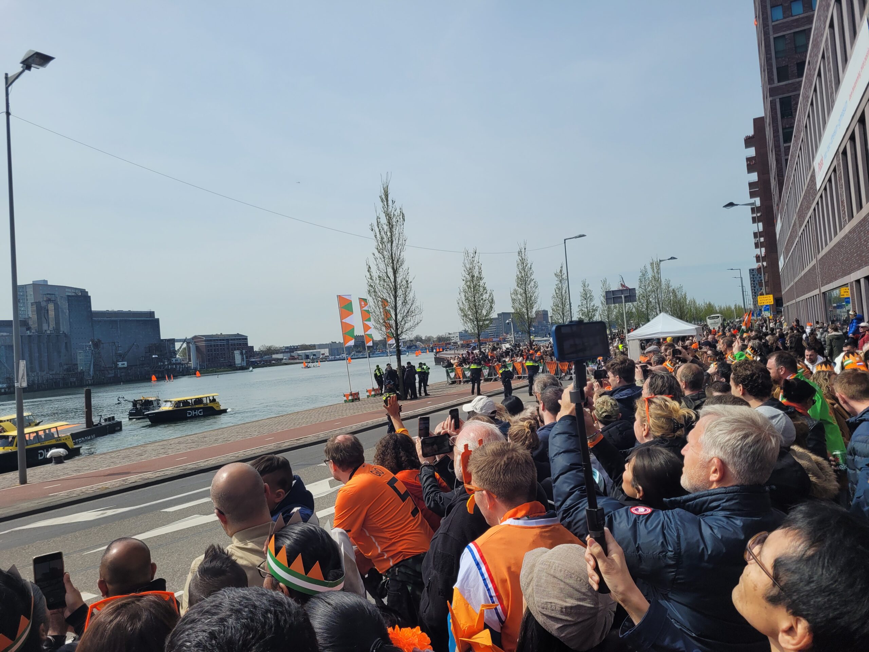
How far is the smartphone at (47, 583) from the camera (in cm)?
180.0
